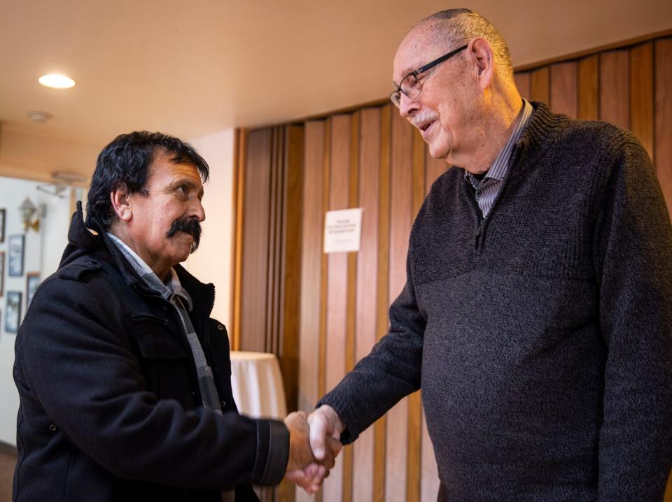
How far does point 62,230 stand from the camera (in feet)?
19.0

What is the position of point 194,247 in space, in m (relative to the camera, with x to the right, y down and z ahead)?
(-0.44, -0.01, 1.94)

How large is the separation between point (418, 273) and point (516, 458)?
53 cm

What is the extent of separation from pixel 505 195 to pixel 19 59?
279 cm

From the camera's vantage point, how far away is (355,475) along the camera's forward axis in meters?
3.72

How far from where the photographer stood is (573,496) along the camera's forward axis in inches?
50.2

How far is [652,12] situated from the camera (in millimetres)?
2541

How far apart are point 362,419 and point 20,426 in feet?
2.80

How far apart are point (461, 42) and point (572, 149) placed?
397mm

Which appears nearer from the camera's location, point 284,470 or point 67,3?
point 284,470

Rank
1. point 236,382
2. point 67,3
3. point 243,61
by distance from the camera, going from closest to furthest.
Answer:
point 67,3 → point 243,61 → point 236,382

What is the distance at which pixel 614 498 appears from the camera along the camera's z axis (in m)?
1.17

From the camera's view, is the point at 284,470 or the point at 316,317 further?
the point at 316,317

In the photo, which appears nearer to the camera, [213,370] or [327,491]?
[213,370]

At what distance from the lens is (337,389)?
1.74m

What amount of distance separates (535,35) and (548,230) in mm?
1758

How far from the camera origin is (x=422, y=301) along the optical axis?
64.9 inches

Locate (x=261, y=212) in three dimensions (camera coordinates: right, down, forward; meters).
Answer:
(-0.50, -0.26, 4.20)

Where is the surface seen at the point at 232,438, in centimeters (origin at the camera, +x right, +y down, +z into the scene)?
(-23, 42, 139)

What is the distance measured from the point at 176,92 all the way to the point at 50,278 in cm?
239

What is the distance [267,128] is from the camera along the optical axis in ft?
14.0

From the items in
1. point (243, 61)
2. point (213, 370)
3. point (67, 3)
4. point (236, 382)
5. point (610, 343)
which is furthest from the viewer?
point (236, 382)

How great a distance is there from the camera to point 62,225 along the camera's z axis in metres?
5.77
